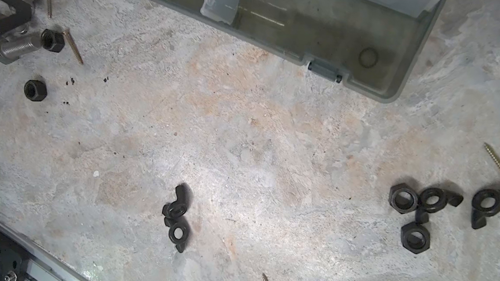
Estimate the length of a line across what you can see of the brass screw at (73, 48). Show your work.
Physical size ≈ 4.1 cm
Opposite edges: (65, 29), (80, 64)
Size in pixels = sqrt((80 - 65)^2 + (64 - 29)^2) = 38 px
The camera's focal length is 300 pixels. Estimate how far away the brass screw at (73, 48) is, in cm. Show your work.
Distance = focal length * physical size / size in pixels = 300 * 4.1 / 38 = 32.4 cm
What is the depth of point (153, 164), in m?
0.324
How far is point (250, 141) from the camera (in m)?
0.289
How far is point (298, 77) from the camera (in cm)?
26.8
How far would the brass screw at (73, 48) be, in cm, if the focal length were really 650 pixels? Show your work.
Distance = focal length * physical size / size in pixels = 650 * 4.1 / 38 = 70.1 cm
